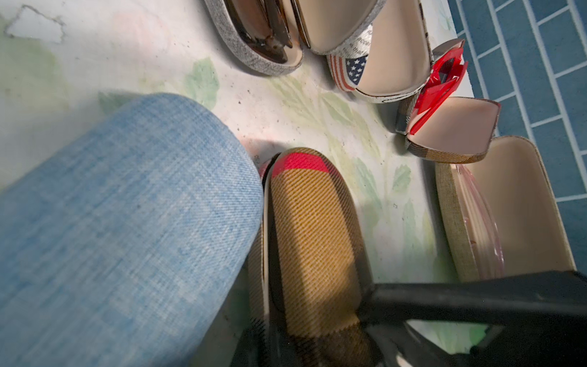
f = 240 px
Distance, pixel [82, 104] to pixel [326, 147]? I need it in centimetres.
distance from pixel [82, 104] to pixel [326, 147] is roughly 13.9 centimetres
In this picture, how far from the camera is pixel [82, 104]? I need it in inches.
Pixel [82, 104] lies at roughly 3.4 inches from the camera.
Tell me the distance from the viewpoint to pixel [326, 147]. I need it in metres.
In this image, the depth of pixel [326, 147] is roughly 0.178 metres.
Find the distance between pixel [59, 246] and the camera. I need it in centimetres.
Pixel [59, 246] is at a depth of 5.5 centimetres.
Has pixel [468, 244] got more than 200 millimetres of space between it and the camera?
yes
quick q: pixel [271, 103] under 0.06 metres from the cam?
no
